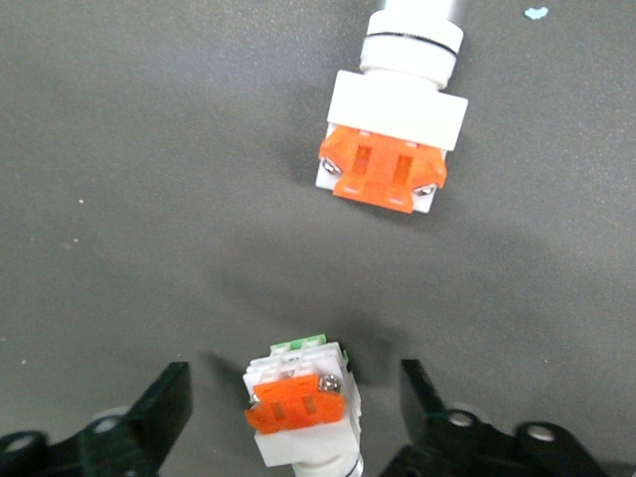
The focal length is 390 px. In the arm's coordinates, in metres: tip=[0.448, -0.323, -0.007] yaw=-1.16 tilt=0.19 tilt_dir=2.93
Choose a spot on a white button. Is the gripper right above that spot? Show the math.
White button: pixel (300, 409)
Spot straight below the gripper: (296, 388)
Offset right in the picture ≈ 0.007 m
Offset up in the picture ≈ 0.010 m, ignoring height (the point only appears below the landing spot because of the viewpoint)
Picture right, in the arm's axes = (cos(yaw), sin(yaw)) = (cos(-1.16), sin(-1.16)) = (0.399, -0.917)
Picture up, in the arm's axes = (-sin(yaw), cos(yaw)) = (0.917, 0.399)
Move = offset right * picture right + offset up * picture up = 0.007 * (0.399, -0.917) + 0.010 * (0.917, 0.399) = (0.012, -0.002) m
Goal = tip + move = (0.448, -0.323) + (0.012, -0.002) = (0.460, -0.325) m
Length of the move = sqrt(0.012^2 + (-0.002)^2) = 0.012 m
Lined up (within 0.02 m)? 0.012 < 0.02, so yes
